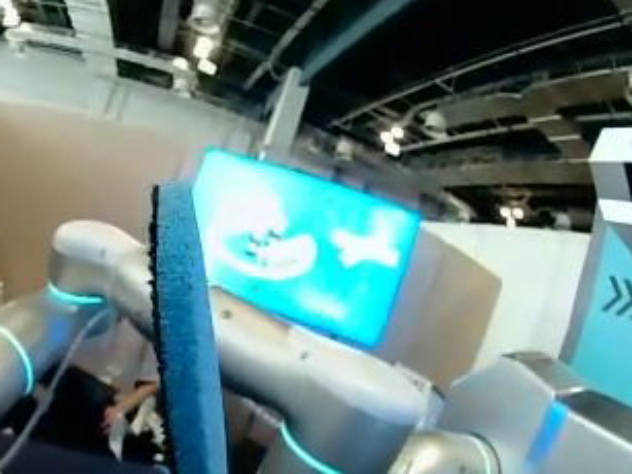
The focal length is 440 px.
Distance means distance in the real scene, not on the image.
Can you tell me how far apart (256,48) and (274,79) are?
71.5 cm

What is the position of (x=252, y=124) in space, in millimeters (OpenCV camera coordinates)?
(-1034, -1991, 7450)

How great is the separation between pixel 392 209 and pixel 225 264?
0.805 m

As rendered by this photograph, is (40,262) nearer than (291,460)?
No

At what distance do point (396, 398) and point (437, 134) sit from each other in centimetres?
693.8

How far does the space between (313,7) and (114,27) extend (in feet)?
9.542

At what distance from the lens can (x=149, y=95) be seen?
269.79 inches

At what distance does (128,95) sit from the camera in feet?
22.006

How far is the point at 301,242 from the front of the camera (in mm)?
1974

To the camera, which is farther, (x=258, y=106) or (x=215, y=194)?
(x=258, y=106)

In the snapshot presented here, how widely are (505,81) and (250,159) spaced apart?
422.8 centimetres

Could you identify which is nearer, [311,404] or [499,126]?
[311,404]

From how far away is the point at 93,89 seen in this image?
6.402m

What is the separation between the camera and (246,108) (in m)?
7.417

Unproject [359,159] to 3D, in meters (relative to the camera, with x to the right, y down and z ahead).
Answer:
(0.839, -1.460, 8.123)

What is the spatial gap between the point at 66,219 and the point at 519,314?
2.882 meters

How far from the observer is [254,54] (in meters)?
6.444

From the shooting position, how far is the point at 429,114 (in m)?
6.318

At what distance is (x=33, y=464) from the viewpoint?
74.4cm

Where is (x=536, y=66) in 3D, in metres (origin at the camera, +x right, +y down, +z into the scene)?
(2.547, -2.018, 4.234)

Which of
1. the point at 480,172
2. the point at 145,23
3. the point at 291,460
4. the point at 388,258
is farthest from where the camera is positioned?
the point at 480,172

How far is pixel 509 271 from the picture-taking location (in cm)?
301.0

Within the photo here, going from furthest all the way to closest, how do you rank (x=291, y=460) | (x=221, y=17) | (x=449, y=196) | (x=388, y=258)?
(x=449, y=196)
(x=221, y=17)
(x=388, y=258)
(x=291, y=460)
